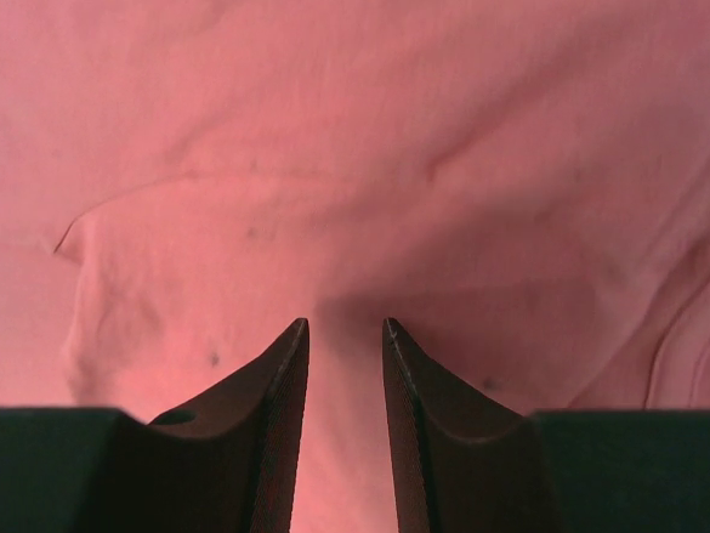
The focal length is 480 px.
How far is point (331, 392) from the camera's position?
174mm

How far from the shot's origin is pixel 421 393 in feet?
0.285

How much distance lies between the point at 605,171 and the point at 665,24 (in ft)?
0.105

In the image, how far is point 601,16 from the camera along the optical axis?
0.343 ft

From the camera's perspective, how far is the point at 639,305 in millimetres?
121

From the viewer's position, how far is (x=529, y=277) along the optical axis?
130 mm

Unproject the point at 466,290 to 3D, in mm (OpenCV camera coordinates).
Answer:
(32, 7, 139)

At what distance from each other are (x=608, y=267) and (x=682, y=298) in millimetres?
18

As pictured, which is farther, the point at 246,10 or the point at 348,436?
the point at 348,436

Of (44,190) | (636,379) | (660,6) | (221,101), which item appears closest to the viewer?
(660,6)

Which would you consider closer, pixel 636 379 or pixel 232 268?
pixel 636 379

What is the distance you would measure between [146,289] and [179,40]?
0.099 meters

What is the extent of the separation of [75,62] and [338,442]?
17.3 centimetres

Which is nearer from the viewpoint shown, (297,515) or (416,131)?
(416,131)

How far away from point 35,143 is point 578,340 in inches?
8.62

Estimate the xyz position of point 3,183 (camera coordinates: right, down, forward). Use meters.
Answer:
(-0.163, -0.038, 0.216)

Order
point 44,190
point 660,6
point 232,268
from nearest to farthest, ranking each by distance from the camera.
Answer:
point 660,6, point 232,268, point 44,190

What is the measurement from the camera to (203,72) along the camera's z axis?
0.152 m

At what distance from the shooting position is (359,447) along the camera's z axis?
0.583 ft

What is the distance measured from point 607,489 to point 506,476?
0.45 inches

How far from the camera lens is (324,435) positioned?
0.183m

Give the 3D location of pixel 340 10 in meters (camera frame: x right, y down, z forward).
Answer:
(-0.004, -0.069, 0.128)

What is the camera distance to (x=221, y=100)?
0.152 m
